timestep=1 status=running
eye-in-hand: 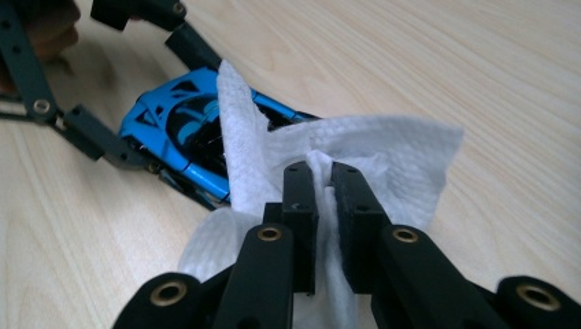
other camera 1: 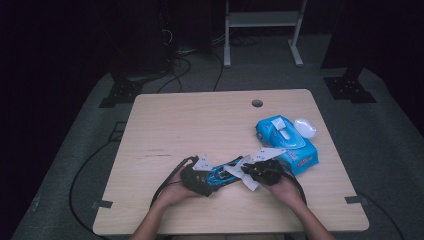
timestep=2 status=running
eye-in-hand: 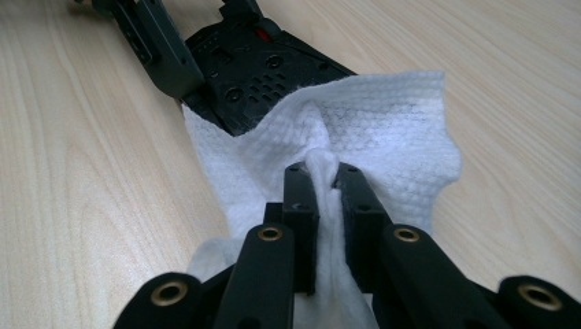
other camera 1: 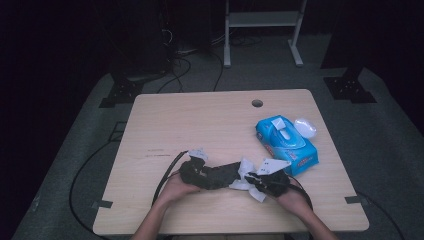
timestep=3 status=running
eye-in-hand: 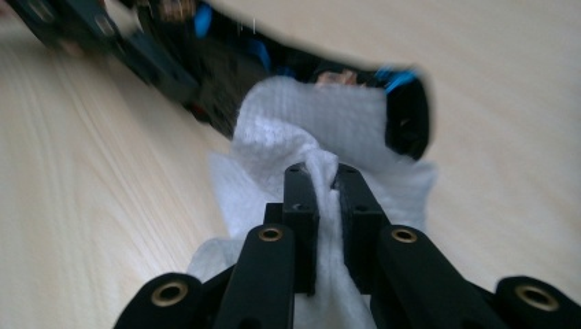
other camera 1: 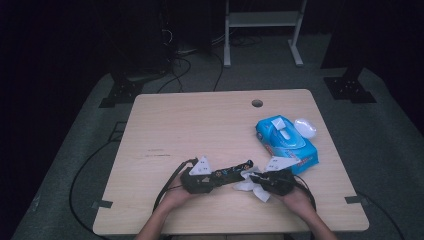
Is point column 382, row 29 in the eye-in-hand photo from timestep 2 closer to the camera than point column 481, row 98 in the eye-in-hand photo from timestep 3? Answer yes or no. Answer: No
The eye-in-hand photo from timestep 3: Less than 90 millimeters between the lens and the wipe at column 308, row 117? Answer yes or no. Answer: No
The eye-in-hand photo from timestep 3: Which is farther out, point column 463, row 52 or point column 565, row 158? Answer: Point column 463, row 52
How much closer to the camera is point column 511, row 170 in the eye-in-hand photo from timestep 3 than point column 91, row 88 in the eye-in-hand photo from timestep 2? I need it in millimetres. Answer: 25 millimeters
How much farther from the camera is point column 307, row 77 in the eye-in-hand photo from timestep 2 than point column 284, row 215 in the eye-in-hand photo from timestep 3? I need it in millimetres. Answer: 74 millimeters
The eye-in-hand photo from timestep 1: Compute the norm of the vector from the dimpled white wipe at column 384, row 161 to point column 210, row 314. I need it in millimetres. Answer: 104 millimeters
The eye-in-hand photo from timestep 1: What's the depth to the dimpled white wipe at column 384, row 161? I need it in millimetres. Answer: 138 millimeters
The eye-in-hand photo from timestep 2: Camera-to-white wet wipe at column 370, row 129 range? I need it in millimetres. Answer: 127 millimeters
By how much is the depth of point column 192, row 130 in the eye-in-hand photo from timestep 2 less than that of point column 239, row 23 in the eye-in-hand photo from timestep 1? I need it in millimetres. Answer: 109 millimeters
